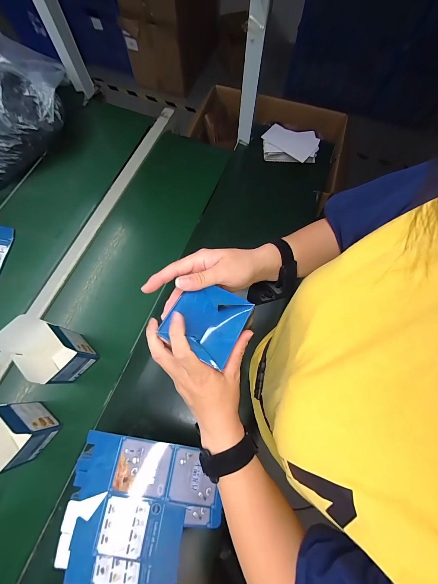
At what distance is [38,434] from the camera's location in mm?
465

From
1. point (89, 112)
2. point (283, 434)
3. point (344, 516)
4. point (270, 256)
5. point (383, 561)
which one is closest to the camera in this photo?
point (383, 561)

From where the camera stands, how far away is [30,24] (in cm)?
162.7

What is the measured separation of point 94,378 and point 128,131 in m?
0.865

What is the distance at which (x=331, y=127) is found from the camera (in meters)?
1.148

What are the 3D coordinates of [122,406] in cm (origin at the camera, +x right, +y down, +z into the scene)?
(-20.6, 24.6, 53.5)

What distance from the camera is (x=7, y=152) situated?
2.200ft

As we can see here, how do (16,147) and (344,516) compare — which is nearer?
(344,516)

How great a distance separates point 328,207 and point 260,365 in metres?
0.270

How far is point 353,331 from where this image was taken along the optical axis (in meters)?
0.216

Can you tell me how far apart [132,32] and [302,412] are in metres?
2.228

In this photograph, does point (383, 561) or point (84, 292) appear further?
point (84, 292)

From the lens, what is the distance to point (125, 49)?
161.2cm

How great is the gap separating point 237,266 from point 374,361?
0.159 m

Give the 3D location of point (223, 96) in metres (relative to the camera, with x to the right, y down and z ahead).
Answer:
(0.021, -0.888, 1.134)

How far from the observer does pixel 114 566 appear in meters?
0.369

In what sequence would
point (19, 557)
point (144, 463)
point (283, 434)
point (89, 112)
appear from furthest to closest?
point (89, 112) → point (19, 557) → point (144, 463) → point (283, 434)

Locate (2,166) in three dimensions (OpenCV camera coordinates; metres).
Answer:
(-0.587, -0.340, 0.675)

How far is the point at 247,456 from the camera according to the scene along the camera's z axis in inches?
10.71

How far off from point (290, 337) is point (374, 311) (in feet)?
0.341

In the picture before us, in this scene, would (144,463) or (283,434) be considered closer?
(283,434)

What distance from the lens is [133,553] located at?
37.4 cm

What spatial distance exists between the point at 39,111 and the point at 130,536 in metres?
0.969
